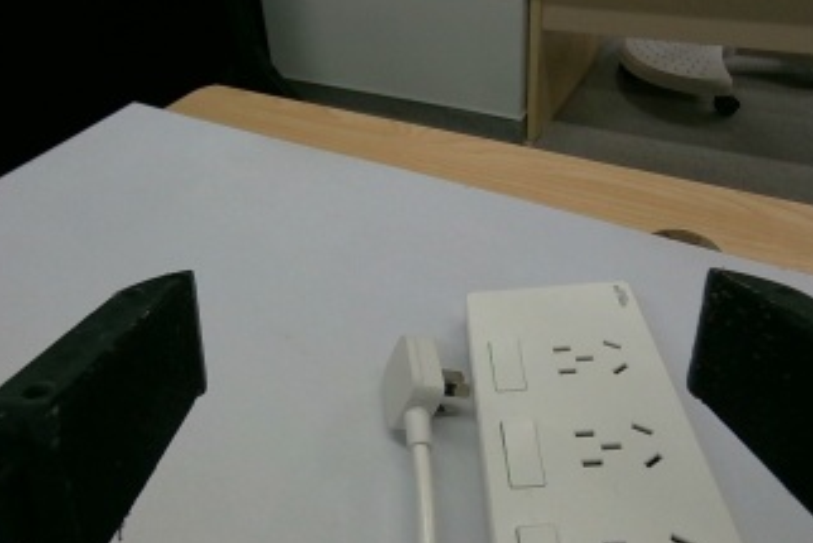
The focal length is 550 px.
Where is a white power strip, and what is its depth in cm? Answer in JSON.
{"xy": [602, 488], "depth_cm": 20.7}
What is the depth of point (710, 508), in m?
0.20
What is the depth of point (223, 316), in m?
0.34
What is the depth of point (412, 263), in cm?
35.1
